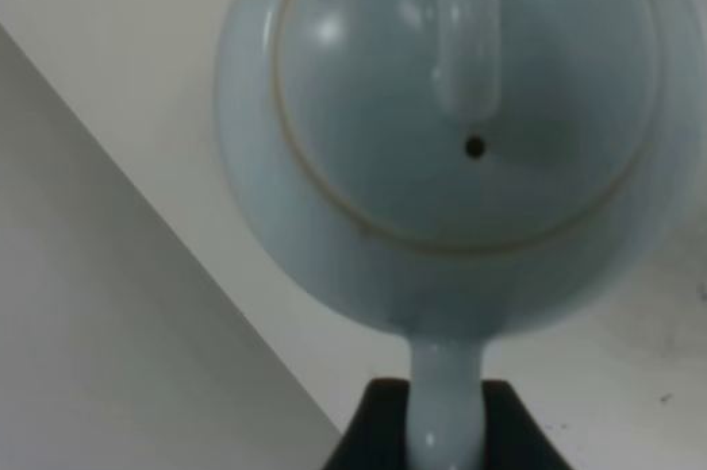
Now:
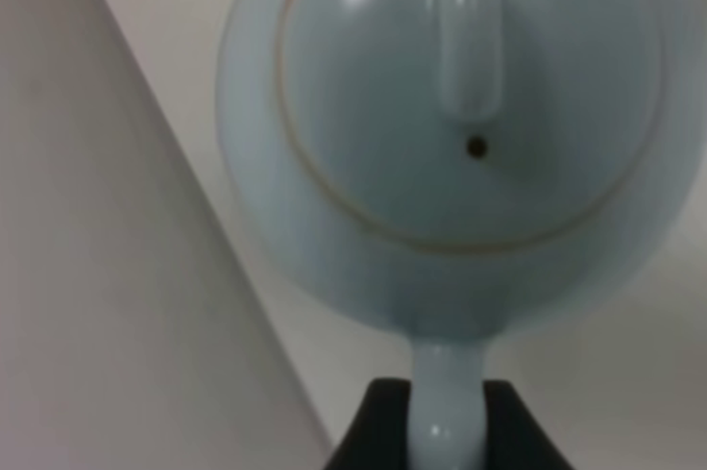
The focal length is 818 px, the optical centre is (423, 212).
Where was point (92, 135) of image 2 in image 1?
out of view
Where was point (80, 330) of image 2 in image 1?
[1, 247]
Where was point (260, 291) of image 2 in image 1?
[134, 184]
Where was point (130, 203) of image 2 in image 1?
[20, 137]
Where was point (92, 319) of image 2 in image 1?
[9, 237]
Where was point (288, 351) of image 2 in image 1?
[170, 229]
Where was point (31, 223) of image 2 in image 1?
out of view
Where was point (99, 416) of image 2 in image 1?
[33, 313]
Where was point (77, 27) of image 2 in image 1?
out of view
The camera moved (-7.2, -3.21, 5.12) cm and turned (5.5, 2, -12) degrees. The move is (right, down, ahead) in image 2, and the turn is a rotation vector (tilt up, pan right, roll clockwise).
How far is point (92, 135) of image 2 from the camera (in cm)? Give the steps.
In image 1: out of view, so can't triangulate
Depth ≈ 30.6 cm
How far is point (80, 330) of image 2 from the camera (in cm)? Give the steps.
In image 1: (1, 247)
Lens distortion: small
Corrected for the turn = (1, 247) rotated by (-5.5, -2, 12) degrees = (-44, 233)
Disparity in x = -44 − 80 = -124 px
Pixels from centre = -44 − 423 = -467 px
Depth = (focal length × move right − pixels from centre × move ahead) / disparity = (818 × (-7.2) − (-467) × 5.12) / (-124) = (-5889.6 − (-2391.04)) / (-124) = -3498.56 / (-124) = 28.2 cm
